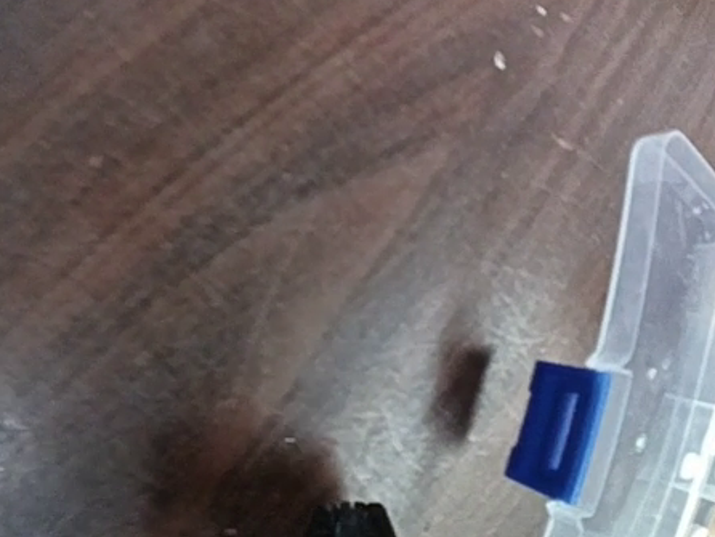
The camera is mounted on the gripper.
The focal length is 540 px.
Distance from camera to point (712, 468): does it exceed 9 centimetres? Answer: yes
